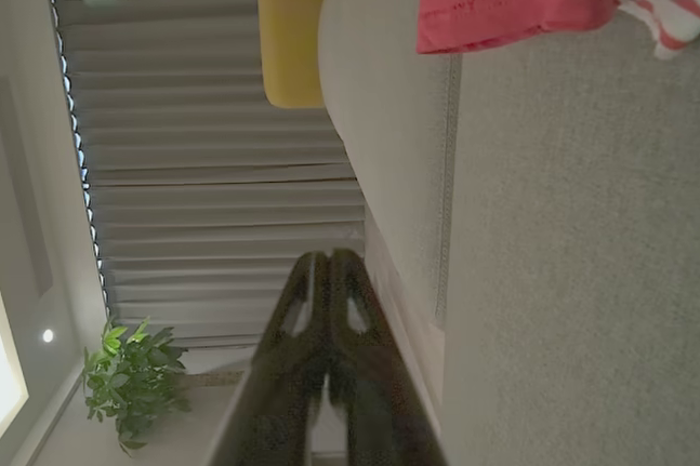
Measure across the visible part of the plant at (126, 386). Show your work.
Physical size ≈ 57.9 cm
Edges: (85, 392), (178, 380)
Size in pixels = √((178 - 85)² + (392 - 380)²) = 94 px
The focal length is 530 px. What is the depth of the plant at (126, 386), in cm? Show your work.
Depth = focal length · physical size / size in pixels = 530 · 57.9 / 94 = 326.5 cm
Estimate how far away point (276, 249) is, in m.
4.026
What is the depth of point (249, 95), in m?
3.628
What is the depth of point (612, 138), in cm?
18.5
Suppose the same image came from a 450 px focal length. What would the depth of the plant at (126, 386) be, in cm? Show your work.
Depth = focal length · physical size / size in pixels = 450 · 57.9 / 94 = 277.2 cm
